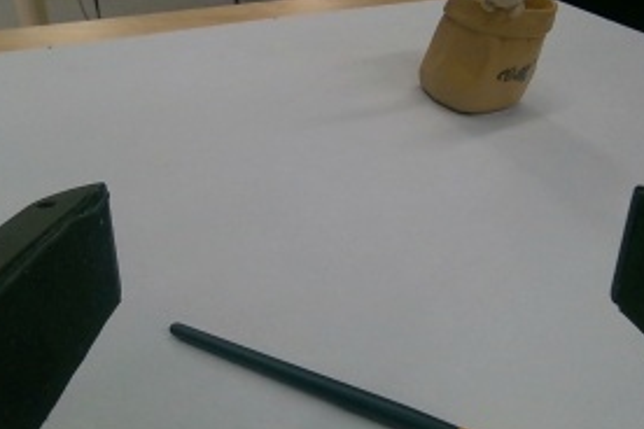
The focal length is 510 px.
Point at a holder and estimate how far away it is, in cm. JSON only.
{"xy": [486, 47], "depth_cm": 34.3}
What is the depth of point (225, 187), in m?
0.273
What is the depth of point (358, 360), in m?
0.198
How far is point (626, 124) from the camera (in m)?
0.390
